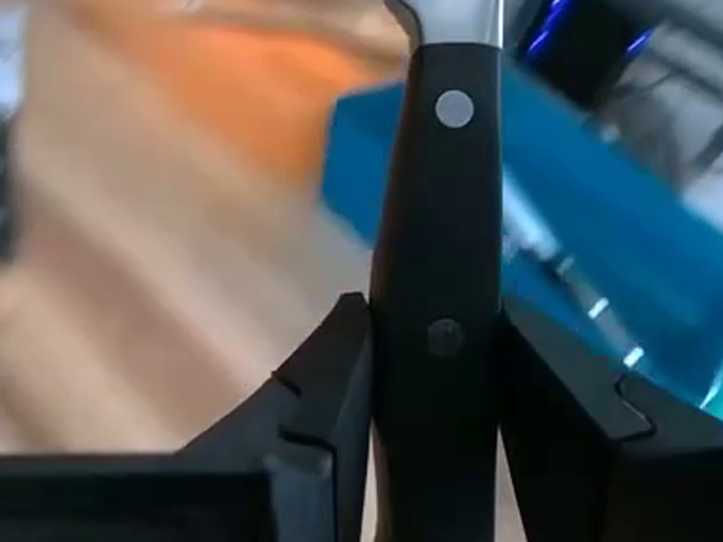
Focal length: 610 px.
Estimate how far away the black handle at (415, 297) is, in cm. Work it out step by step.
True span ≈ 1.9 cm
Endpoints: (371, 297), (498, 297)
Apparent span = 498 − 371 = 127 px
Distance from the camera = focal length × true span ÷ apparent span = 610 × 1.9 ÷ 127 = 9.1 cm
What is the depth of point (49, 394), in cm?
24.7
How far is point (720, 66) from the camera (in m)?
2.91
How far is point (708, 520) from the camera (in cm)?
4.6
